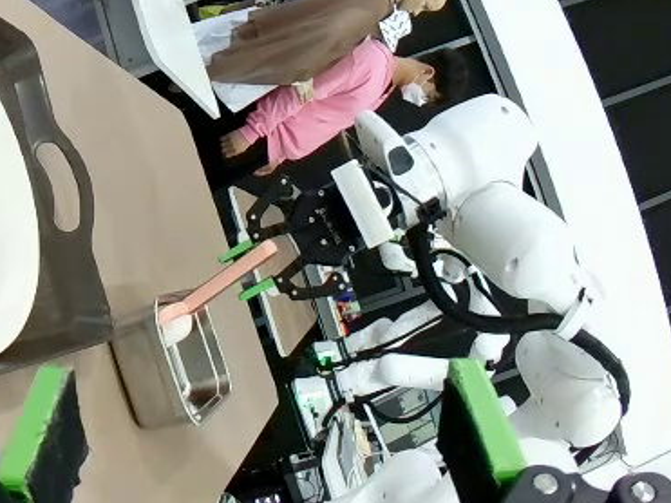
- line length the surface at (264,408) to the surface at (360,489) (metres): 0.21
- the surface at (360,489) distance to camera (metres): 1.06
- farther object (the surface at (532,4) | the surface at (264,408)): surface at (532,4)
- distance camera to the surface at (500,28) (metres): 4.60
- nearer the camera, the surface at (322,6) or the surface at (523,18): surface at (322,6)
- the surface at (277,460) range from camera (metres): 2.04
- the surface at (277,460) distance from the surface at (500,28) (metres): 3.72
